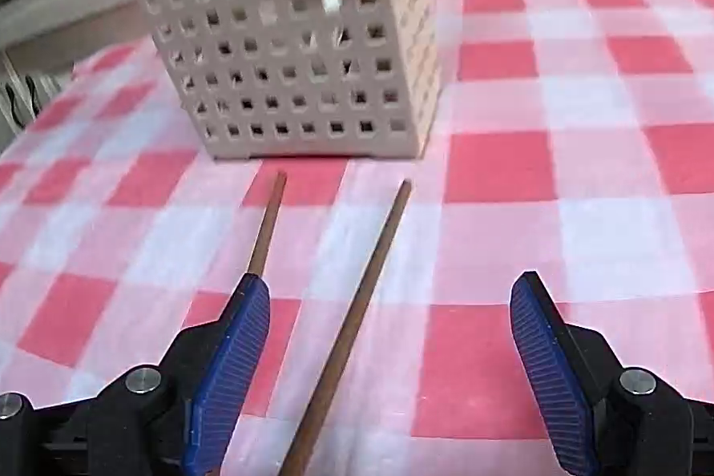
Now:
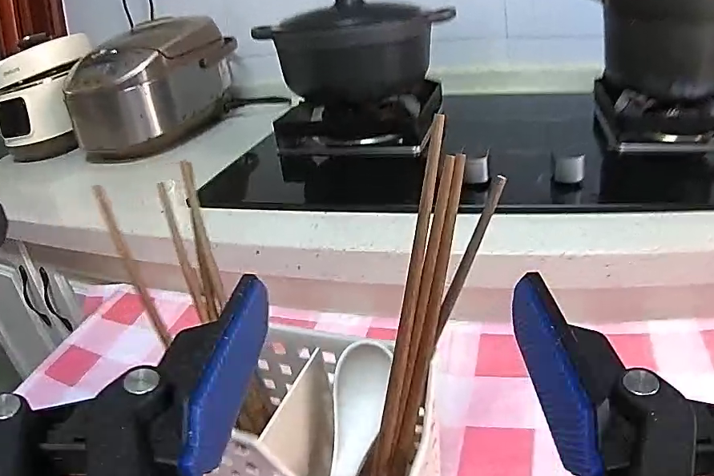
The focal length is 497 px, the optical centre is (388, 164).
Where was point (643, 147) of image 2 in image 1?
out of view
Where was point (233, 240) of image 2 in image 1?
out of view
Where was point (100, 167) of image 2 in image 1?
out of view
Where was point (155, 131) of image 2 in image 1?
out of view
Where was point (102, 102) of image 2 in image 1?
out of view
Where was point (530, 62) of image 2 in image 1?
out of view
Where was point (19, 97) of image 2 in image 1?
out of view
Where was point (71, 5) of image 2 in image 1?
out of view
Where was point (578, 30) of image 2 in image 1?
out of view
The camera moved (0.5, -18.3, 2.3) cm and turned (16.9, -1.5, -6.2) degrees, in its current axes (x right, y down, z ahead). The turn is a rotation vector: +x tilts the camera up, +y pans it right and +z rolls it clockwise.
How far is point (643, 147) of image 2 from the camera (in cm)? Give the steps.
In image 1: out of view, so can't triangulate
Depth by eye ~ 56.9 cm
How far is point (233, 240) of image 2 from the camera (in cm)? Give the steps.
In image 1: out of view, so can't triangulate
Depth by eye ~ 49.1 cm
